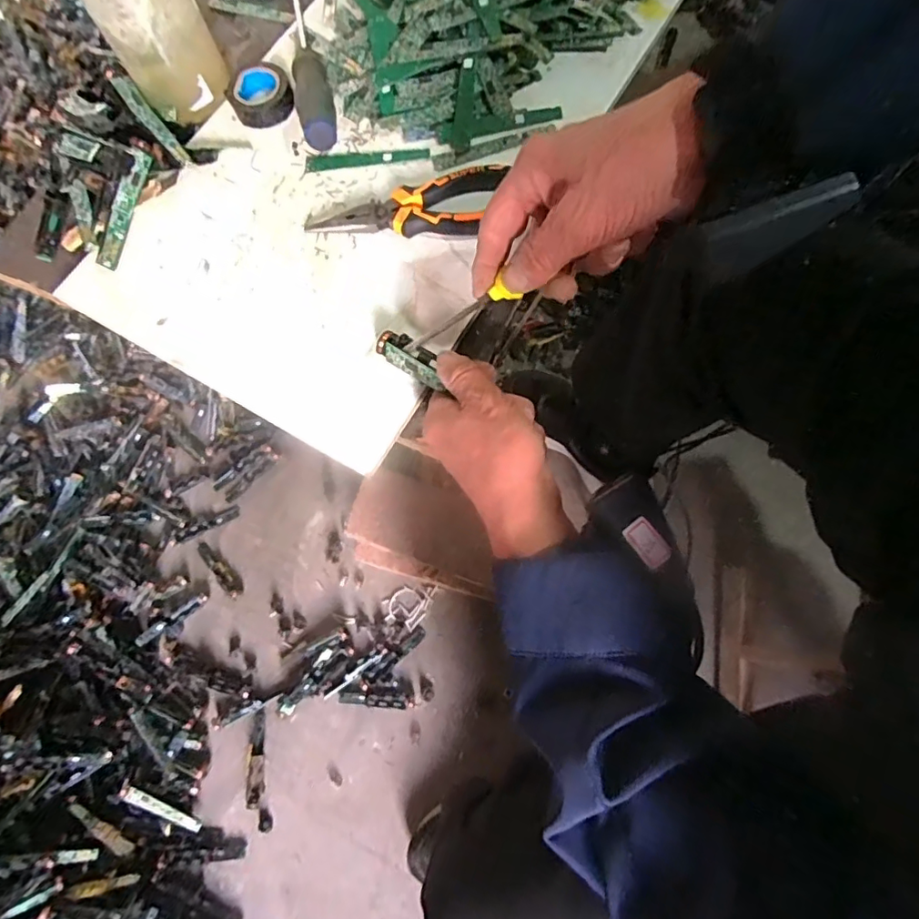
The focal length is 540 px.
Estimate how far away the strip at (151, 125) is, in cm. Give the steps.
Opposite edges: (114, 75), (185, 165)
True span ≈ 9.2 cm
Span in pixels = √((185 − 114)² + (165 − 75)²) = 115 px
Distance = focal length × true span / span in pixels = 540 × 9.2 / 115 = 43.2 cm
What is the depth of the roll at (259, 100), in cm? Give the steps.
Opposite edges: (226, 95), (293, 95)
True span ≈ 5.6 cm
Span in pixels = 293 − 226 = 67 px
Distance = focal length × true span / span in pixels = 540 × 5.6 / 67 = 45.1 cm
